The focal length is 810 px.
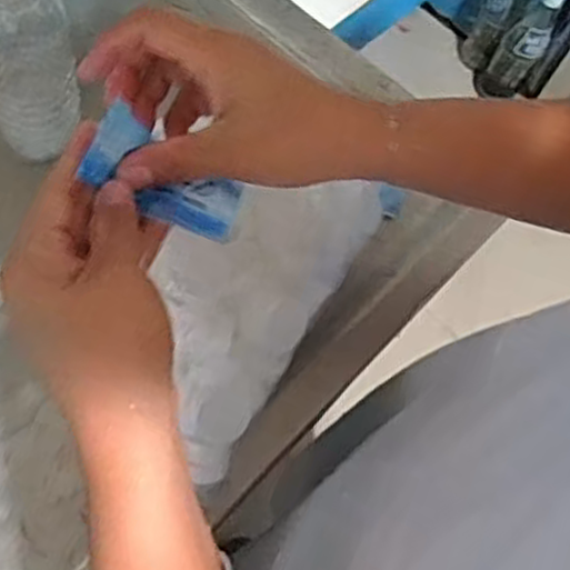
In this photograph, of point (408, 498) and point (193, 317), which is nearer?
point (408, 498)

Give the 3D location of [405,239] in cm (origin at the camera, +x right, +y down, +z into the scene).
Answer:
(7.7, -3.2, 53.8)

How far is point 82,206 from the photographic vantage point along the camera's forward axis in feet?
1.126

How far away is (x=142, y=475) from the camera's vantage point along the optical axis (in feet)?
0.980

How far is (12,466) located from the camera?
477mm

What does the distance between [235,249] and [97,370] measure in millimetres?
166

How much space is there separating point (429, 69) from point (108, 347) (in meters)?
1.532

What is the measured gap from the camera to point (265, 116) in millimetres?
352

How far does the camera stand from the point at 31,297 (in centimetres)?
30.2

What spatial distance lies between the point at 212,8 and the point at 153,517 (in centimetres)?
42.9

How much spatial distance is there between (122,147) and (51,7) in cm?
13.6

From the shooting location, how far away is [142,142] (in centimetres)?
35.8

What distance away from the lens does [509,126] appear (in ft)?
1.259

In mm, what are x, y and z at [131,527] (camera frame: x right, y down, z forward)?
(-55, 84, 299)

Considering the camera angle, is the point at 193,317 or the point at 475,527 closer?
the point at 475,527

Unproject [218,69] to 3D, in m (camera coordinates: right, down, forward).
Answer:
(-0.030, -0.096, 0.349)

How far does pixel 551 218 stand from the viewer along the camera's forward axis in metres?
0.427

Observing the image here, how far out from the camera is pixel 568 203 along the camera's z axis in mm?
418

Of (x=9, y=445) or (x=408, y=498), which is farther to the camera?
(x=9, y=445)

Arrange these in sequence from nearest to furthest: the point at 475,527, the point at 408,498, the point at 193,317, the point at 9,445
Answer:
the point at 475,527
the point at 408,498
the point at 193,317
the point at 9,445

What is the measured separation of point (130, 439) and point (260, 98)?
0.154 metres

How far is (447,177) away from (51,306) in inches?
7.73

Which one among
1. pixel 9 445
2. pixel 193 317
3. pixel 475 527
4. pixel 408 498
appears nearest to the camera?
pixel 475 527
